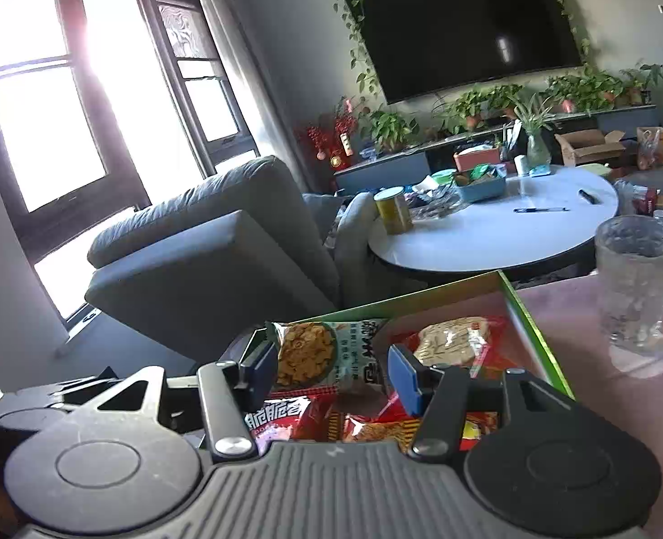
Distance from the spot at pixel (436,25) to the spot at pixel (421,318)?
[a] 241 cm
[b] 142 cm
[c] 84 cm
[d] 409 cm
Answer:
[a] 241 cm
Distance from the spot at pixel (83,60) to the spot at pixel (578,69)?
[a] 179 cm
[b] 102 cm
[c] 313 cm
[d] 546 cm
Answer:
[c] 313 cm
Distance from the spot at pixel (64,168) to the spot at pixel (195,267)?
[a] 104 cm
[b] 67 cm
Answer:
[a] 104 cm
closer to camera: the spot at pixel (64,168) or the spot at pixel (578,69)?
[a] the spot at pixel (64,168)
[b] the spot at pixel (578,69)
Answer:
[a] the spot at pixel (64,168)
